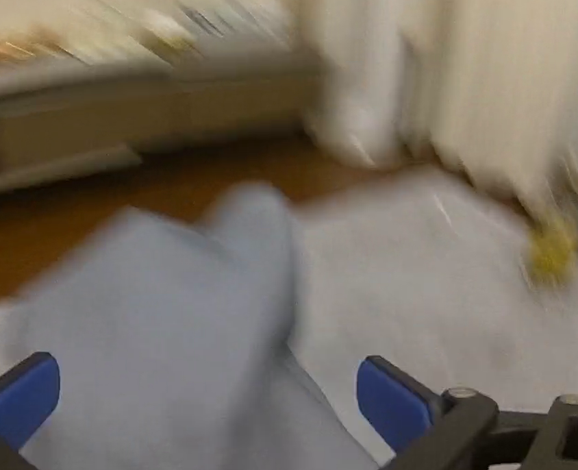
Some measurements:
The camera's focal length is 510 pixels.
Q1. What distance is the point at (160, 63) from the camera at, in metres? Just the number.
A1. 1.476

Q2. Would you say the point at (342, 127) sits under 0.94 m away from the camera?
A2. no

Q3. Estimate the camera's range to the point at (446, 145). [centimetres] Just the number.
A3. 205.7

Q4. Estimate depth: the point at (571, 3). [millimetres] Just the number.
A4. 1426

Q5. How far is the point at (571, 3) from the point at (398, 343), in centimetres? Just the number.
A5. 157.9

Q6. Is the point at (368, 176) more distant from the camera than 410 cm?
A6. no

